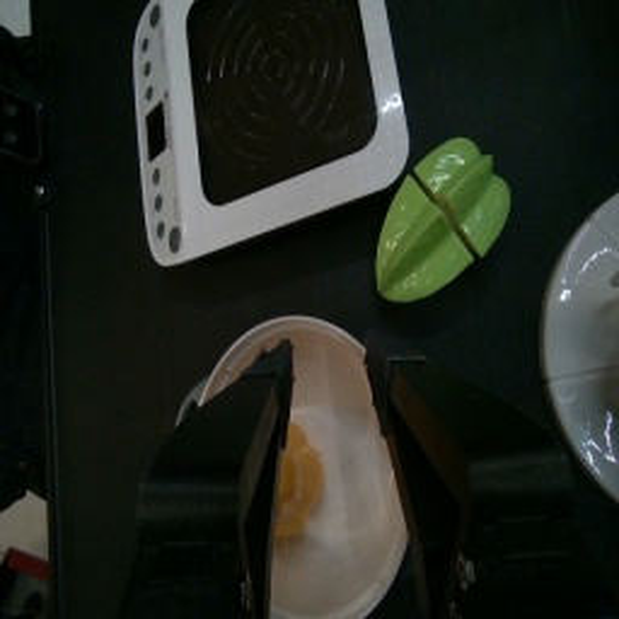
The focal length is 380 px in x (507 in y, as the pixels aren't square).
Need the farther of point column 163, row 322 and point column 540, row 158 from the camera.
point column 163, row 322
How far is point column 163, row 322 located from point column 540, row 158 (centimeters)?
26
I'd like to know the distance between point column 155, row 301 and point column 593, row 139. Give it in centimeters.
29
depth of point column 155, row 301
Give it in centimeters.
28
